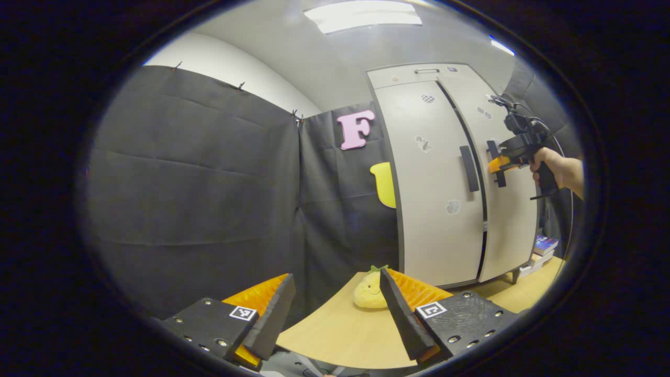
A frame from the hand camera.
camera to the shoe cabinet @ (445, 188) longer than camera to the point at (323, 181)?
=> No.
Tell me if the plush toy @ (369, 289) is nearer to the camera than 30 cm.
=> No.
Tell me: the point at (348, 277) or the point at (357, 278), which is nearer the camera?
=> The point at (357, 278).
